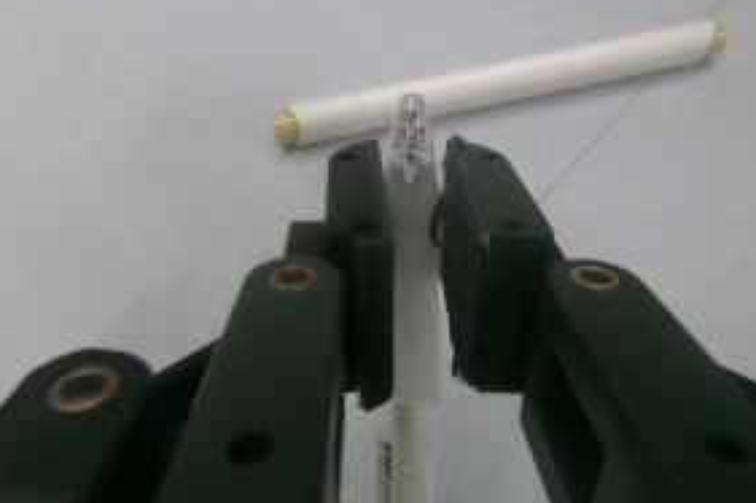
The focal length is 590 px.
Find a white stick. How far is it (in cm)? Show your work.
Location: (501, 84)
Opposite edges: (276, 130), (724, 38)
Span in pixels = √((724 − 276)² + (130 − 38)²) = 457 px
Real span ≈ 14.5 cm
Depth = focal length × real span / span in pixels = 590 × 14.5 / 457 = 18.7 cm
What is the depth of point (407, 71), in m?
0.198
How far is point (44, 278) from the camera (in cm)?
17.8
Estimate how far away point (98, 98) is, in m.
0.202
